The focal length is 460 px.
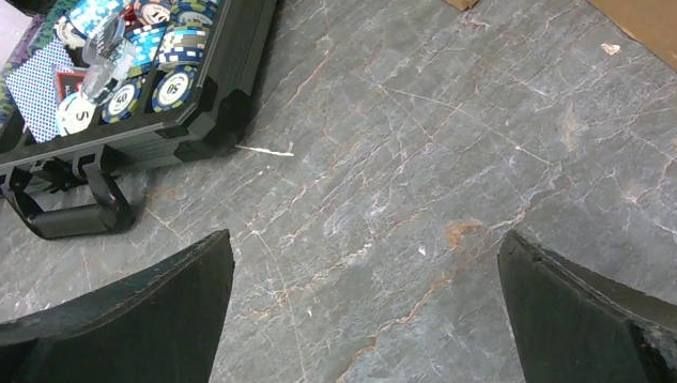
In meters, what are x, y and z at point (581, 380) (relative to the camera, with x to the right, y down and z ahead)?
(0.048, 0.038, 0.088)

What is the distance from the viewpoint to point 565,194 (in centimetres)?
21.2

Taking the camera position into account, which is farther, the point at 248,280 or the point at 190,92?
the point at 190,92

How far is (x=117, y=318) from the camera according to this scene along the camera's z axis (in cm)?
8.4

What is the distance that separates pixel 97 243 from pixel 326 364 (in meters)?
0.25

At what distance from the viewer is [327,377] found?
238mm

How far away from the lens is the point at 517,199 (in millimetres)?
223

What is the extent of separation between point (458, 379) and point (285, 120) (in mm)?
212

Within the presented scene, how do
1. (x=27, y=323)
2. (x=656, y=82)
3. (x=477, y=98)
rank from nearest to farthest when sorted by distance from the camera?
(x=27, y=323) < (x=656, y=82) < (x=477, y=98)

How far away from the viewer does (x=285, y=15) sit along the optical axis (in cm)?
39.5

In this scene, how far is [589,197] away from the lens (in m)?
0.21

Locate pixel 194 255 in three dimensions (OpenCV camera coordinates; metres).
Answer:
(-0.037, 0.016, 0.121)

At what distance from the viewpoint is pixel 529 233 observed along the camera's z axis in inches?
8.41

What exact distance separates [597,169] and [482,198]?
0.181ft

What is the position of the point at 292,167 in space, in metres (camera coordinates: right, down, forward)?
(-0.030, -0.016, 0.315)

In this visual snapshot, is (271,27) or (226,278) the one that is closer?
(226,278)

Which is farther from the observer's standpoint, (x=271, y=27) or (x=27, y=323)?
(x=271, y=27)

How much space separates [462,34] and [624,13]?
92mm

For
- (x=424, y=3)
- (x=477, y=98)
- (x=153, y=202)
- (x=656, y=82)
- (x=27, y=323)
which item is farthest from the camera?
(x=153, y=202)

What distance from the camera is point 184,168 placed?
0.38 meters

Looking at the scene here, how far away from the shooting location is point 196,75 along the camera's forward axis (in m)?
0.32

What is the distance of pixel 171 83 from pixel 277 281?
0.539 feet

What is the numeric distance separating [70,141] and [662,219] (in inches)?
15.39
